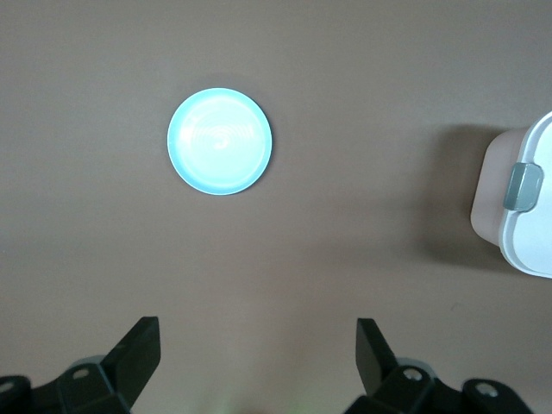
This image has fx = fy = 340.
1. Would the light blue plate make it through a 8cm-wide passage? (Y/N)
N
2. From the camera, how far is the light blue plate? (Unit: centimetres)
60cm
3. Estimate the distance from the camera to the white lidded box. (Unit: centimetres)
46cm
